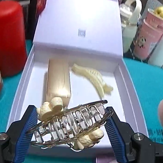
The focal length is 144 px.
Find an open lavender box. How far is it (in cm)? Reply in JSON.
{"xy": [127, 77], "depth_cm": 30.4}
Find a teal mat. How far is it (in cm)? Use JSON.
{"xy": [158, 74], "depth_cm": 40.5}
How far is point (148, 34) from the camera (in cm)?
41.2
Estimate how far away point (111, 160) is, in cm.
19.6
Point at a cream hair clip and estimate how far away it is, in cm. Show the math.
Position in the image: (92, 78)
Opposite edges: (79, 65), (109, 94)
Apparent size = √((109 − 79)² + (94 − 65)²) = 42 px
True size ≈ 10.0 cm
Depth = focal length × true size ÷ apparent size = 144 × 10.0 ÷ 42 = 34.3 cm
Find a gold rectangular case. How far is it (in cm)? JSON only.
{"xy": [59, 80], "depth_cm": 27.4}
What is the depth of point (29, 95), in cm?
28.0
